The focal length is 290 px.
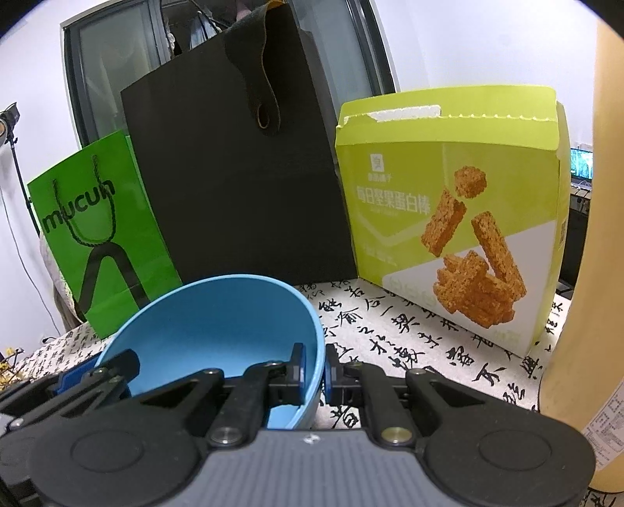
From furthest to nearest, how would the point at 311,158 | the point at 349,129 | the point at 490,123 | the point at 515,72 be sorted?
1. the point at 515,72
2. the point at 311,158
3. the point at 349,129
4. the point at 490,123

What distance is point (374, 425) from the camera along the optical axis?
0.061m

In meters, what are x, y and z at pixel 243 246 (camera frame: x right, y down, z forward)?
(-0.088, -0.045, 0.358)

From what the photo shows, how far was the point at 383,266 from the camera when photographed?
0.298 m

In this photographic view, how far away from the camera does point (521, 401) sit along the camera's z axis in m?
0.153

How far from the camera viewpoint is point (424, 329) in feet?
0.814

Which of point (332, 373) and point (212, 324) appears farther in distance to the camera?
point (212, 324)

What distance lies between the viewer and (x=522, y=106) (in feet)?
0.386

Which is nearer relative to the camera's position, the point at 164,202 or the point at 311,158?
the point at 311,158

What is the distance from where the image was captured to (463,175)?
0.171 metres

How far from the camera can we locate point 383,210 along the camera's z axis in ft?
0.850

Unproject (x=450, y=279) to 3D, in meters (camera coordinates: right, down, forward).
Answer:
(0.115, -0.002, 0.224)

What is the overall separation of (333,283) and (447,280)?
0.510ft

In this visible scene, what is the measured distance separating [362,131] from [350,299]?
0.175 metres

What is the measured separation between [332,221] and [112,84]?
6.594ft

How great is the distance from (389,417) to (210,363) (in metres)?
0.164

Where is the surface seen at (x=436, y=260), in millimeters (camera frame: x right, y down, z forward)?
(104, -18, 229)

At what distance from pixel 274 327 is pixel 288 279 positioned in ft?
0.627

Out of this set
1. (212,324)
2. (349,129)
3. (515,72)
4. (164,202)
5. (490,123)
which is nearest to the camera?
(490,123)

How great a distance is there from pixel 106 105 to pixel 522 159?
2127mm

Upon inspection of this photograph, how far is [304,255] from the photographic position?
0.348 meters

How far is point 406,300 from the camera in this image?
11.44 inches

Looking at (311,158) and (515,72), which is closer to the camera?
(311,158)
